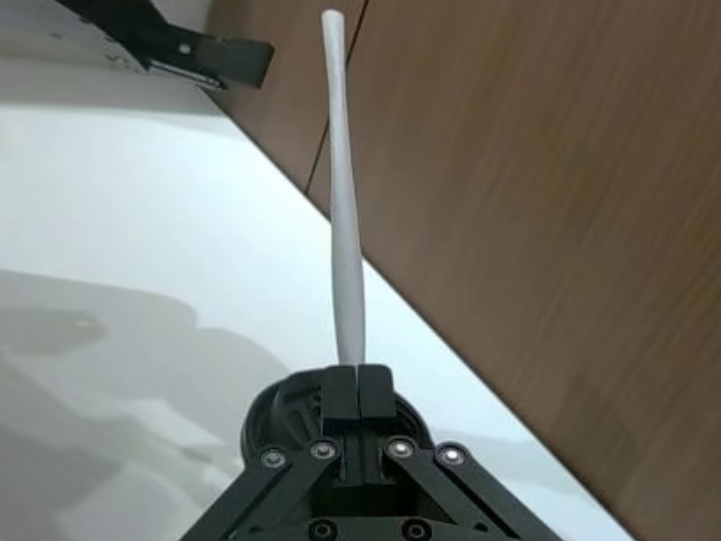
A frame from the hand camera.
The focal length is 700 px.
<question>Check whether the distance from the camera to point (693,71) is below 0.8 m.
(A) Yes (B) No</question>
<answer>A</answer>
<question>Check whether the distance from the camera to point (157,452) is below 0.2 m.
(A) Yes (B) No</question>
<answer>B</answer>
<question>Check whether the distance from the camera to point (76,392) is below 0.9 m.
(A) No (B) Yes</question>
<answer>B</answer>
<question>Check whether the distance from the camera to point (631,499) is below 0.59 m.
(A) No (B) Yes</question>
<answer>B</answer>
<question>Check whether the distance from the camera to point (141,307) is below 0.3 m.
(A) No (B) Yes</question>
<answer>A</answer>
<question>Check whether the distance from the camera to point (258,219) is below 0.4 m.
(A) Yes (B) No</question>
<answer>B</answer>
